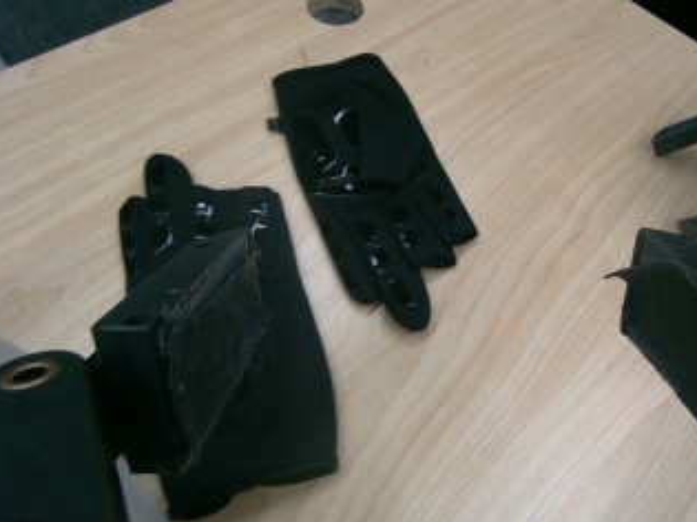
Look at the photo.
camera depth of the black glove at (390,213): 31.0cm
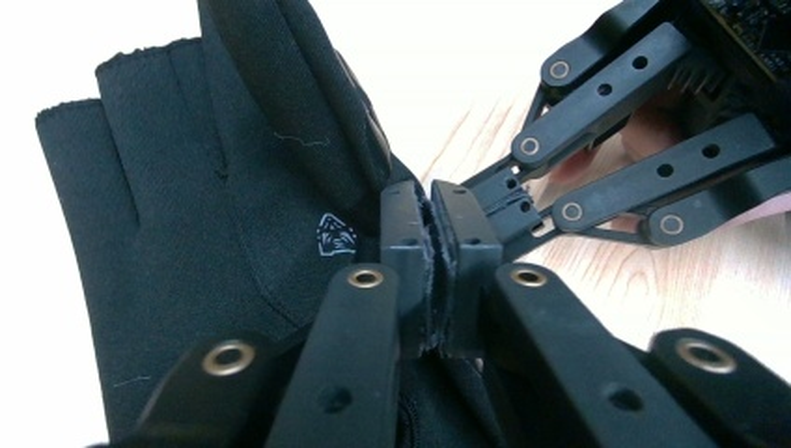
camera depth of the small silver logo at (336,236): 14.1cm
